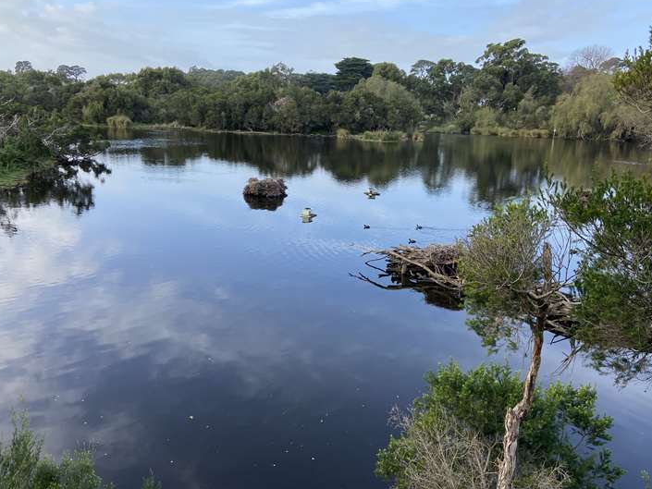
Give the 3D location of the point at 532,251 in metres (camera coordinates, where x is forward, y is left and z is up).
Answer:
(9.87, -4.17, -0.15)

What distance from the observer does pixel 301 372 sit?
57.3 ft

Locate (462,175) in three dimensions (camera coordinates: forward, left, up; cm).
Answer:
(6365, -1791, 909)

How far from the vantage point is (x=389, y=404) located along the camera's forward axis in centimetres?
1587

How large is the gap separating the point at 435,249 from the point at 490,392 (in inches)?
648

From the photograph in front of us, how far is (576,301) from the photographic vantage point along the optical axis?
971cm

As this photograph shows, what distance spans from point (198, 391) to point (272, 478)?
4570 mm

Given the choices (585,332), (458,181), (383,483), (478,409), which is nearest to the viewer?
(585,332)

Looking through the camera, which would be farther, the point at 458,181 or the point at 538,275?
the point at 458,181

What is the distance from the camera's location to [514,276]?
9760 mm

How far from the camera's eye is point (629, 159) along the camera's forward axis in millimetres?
72853

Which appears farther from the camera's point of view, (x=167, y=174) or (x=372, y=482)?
(x=167, y=174)

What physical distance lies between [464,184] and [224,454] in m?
49.9

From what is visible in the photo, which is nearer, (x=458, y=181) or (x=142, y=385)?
(x=142, y=385)

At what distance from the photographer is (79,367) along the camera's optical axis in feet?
56.0

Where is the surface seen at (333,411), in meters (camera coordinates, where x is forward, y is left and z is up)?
(15.33, -0.23, -5.21)

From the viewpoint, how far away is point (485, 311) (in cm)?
1031

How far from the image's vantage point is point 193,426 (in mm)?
14287

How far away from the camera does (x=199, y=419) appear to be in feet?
48.0

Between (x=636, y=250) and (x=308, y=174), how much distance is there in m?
55.6

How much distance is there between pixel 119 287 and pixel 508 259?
20054mm

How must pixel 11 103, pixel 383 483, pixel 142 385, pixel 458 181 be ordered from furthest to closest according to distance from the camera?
1. pixel 11 103
2. pixel 458 181
3. pixel 142 385
4. pixel 383 483

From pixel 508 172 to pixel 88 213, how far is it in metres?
51.6
